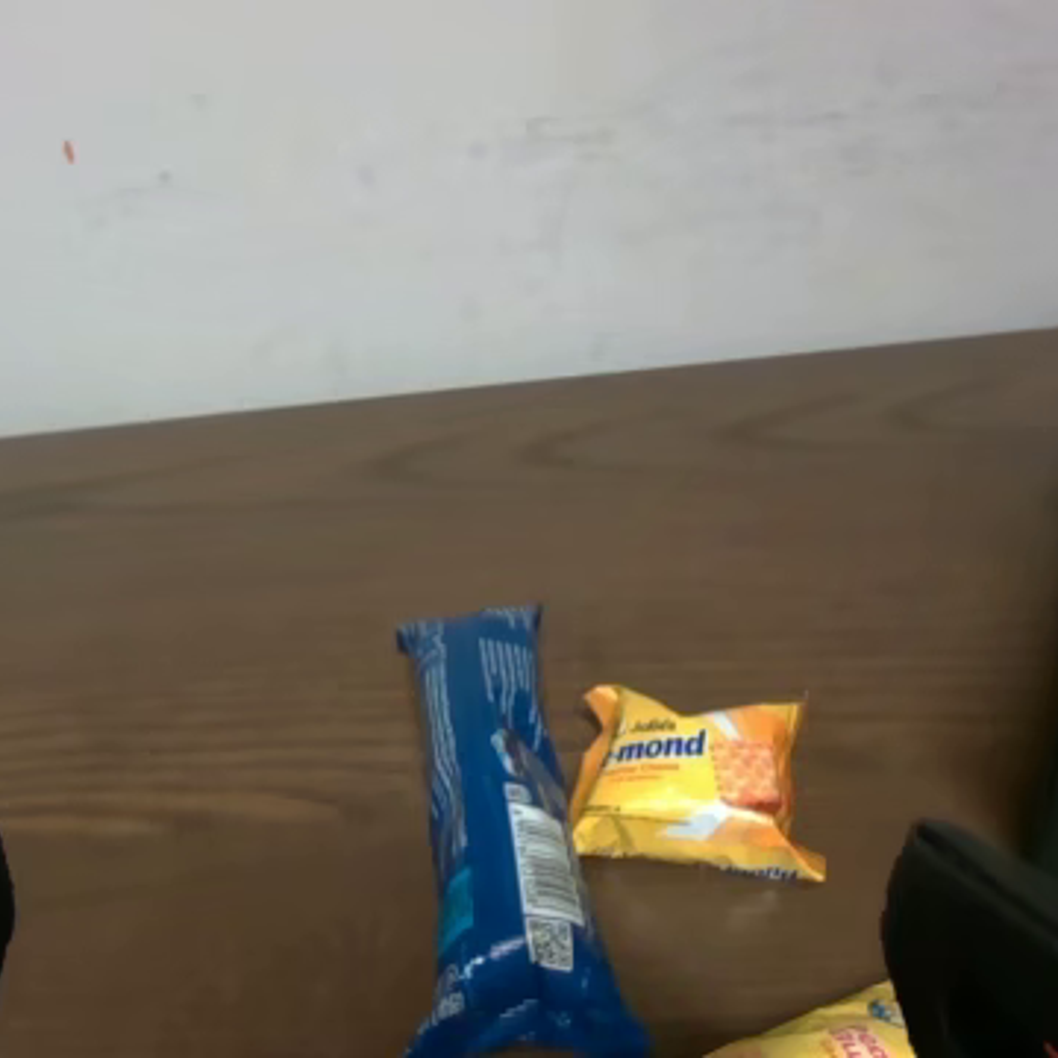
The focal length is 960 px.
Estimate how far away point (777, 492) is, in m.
0.461
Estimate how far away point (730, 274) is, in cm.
58.1
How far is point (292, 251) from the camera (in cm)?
57.4
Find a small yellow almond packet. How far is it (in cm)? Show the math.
Location: (683, 783)
Edges: (583, 771), (791, 791)
Size in the image = sqrt((791 - 583)^2 + (791 - 771)^2) = 209 px
Real size ≈ 6.1 cm
Depth = focal length * real size / size in the image = 960 * 6.1 / 209 = 28.0 cm
